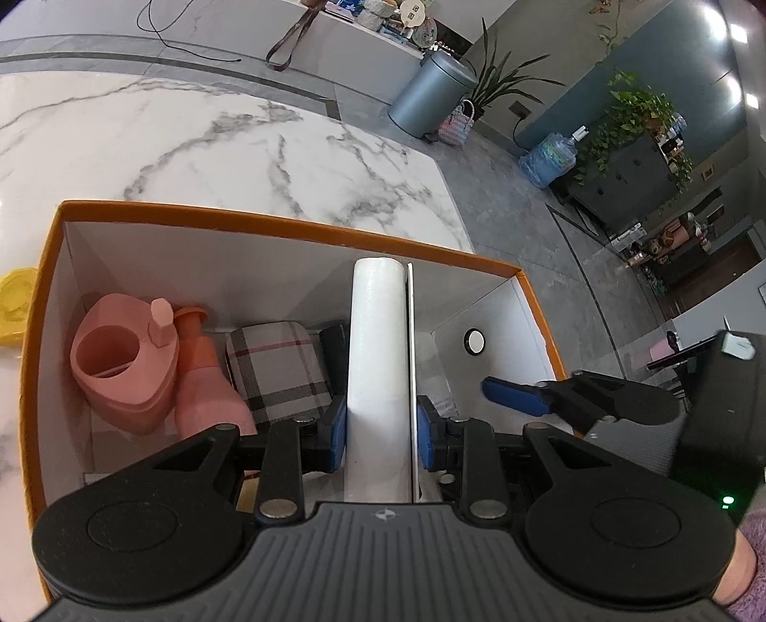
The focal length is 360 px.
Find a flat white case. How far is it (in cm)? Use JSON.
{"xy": [381, 363], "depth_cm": 14.9}
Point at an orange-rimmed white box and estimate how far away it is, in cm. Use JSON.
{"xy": [287, 228], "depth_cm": 15.9}
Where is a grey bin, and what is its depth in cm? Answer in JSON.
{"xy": [431, 91], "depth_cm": 132.8}
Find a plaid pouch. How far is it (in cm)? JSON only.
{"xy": [278, 368], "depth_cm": 22.1}
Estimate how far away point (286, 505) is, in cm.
6.2
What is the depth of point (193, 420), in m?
0.159
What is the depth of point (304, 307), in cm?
23.1
